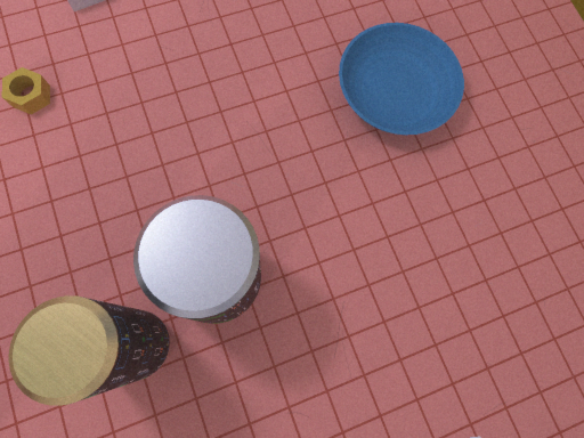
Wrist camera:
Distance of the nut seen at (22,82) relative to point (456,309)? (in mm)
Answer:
about 424 mm
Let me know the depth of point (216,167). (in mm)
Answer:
about 389 mm
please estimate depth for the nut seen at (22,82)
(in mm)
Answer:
about 391 mm
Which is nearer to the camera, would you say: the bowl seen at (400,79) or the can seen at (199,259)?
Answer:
the can
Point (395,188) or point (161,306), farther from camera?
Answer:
point (395,188)
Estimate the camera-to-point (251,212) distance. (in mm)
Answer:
about 381 mm
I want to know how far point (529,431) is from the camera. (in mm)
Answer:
about 348 mm
